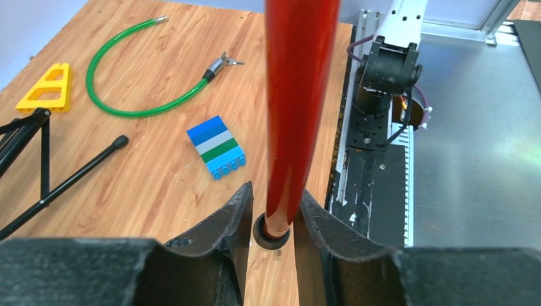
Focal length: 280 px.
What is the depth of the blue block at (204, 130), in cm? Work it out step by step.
Physical size ≈ 6.2 cm
Opposite edges: (190, 138), (222, 122)
Size in pixels = √((222 − 190)² + (138 − 122)²) = 36 px
Distance = focal length × physical size / size in pixels = 280 × 6.2 / 36 = 48.2 cm
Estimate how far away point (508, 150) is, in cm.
48.5
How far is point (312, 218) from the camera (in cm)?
9.5
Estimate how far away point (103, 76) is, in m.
0.596
